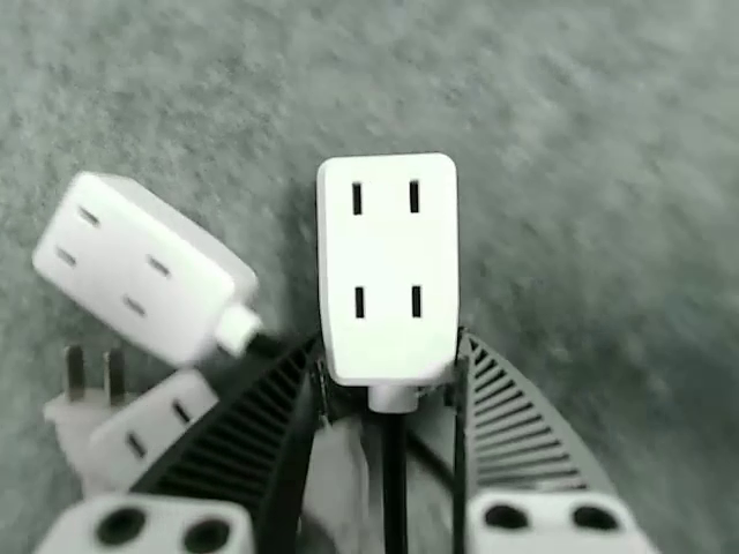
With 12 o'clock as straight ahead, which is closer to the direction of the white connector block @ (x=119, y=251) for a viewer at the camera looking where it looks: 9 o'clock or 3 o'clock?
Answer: 9 o'clock
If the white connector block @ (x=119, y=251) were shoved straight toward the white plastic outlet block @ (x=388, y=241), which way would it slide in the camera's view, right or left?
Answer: Right
